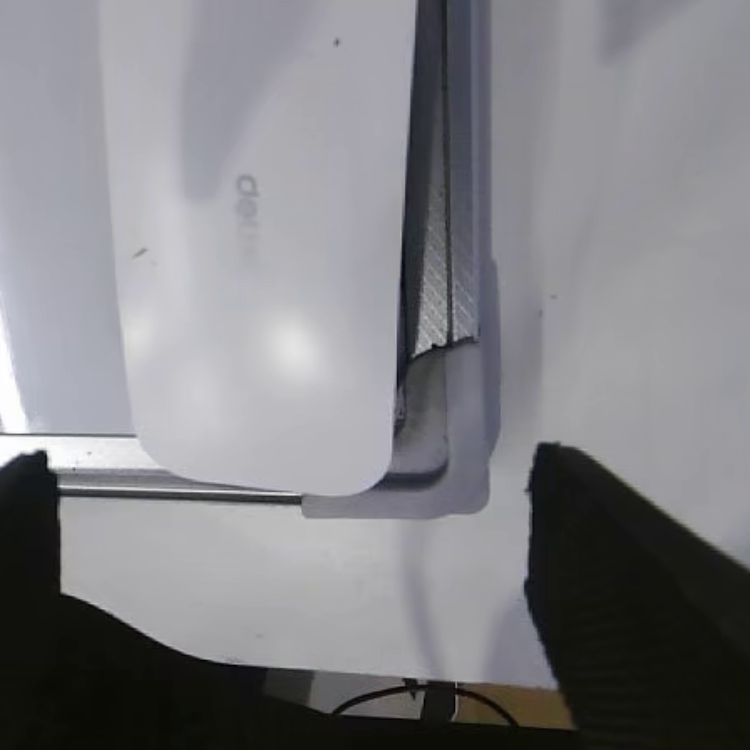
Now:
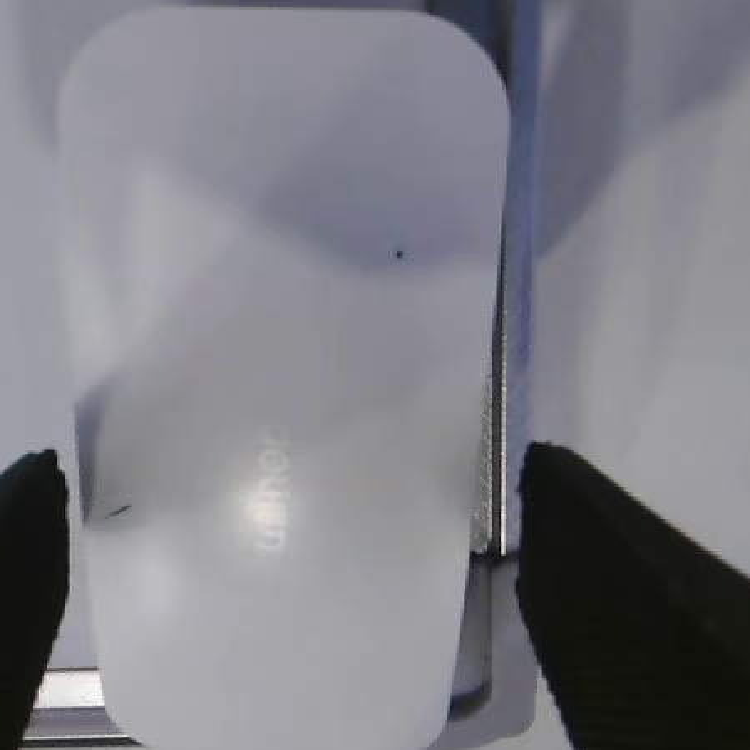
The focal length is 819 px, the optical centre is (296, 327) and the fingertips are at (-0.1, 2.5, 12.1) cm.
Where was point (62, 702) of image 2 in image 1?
[121, 462]
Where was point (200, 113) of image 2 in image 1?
out of view
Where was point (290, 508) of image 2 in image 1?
[258, 245]
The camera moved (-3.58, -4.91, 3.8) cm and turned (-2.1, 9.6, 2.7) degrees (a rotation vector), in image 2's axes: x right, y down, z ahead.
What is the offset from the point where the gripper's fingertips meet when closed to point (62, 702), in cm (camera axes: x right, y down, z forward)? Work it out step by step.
In image 1: (121, 462)
Lens distortion: small
With the camera's turn undone = (121, 462) rotated by (2.1, -9.6, -2.7) degrees = (-21, 449)
Parallax in y = 449 − 702 = -253 px
Pixels from centre = 449 − 327 = 122 px
Depth = (focal length × move down − pixels from centre × move ahead) ÷ parallax = (819 × (-4.91) − 122 × 3.8) ÷ (-253) = (-4021.29 − 463.6) ÷ (-253) = -4484.89 ÷ (-253) = 17.7 cm
Right of the camera = (x − centre x) × depth ÷ focal length = (62 − 296) × 17.7 ÷ 819 = -5.1 cm
Down from the camera = (y − centre y) × depth ÷ focal length = (702 − 327) × 17.7 ÷ 819 = 8.1 cm
Offset = (right, down, depth) − fingertips = (-5.1, 8.1, 17.7) − (-0.1, 2.5, 12.1) = (-5.0, 5.6, 5.6) cm
Would the fingertips close on that exact spot? no
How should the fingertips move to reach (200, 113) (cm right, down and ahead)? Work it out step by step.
In image 1: out of view, so can't triangulate
Depth by eye ≈ 11.0 cm
Right of the camera = (x − centre x) × depth ÷ focal length = (200 − 296) × 11.0 ÷ 819 = -1.3 cm
Down from the camera = (y − centre y) × depth ÷ focal length = (113 − 327) × 11.0 ÷ 819 = -2.9 cm
Offset = (right, down, depth) − fingertips = (-1.3, -2.9, 11.0) − (-0.1, 2.5, 12.1) = (-1.2, -5.4, -1.1) cm
Would the fingertips close on that exact spot? no
